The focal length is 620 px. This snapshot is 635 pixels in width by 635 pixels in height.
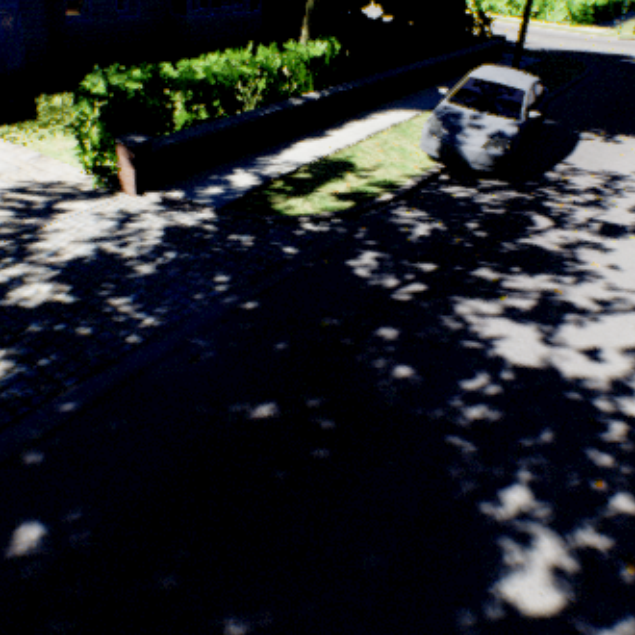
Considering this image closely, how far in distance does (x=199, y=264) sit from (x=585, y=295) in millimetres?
5371

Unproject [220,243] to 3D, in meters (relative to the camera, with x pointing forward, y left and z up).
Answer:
(8.96, 1.42, 1.11)

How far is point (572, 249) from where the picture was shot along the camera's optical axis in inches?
387

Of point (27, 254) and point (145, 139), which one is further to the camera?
point (145, 139)

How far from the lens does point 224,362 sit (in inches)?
268

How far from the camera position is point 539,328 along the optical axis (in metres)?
7.88

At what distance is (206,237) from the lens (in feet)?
29.8

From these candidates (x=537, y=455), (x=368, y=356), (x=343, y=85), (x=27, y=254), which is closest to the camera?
(x=537, y=455)

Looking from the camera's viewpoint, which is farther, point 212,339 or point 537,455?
point 212,339

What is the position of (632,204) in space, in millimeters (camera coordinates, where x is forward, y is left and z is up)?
(11614, -6024, 2185)

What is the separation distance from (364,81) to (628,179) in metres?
6.73

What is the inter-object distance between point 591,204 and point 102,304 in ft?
29.4

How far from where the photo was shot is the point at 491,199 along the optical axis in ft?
37.3

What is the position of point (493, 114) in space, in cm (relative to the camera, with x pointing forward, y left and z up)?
(1233, -368, 424)

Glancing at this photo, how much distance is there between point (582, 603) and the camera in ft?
16.3

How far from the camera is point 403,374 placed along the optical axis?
6911 millimetres

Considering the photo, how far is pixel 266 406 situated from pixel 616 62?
26343 millimetres

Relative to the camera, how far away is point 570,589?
5.04 metres

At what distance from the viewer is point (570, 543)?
17.6 feet

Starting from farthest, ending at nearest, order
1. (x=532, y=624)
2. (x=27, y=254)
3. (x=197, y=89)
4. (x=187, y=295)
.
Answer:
(x=197, y=89) > (x=27, y=254) > (x=187, y=295) > (x=532, y=624)

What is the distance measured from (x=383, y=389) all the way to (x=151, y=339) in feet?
8.63

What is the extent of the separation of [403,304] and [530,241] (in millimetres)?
3196

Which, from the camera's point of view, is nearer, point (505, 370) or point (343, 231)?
point (505, 370)
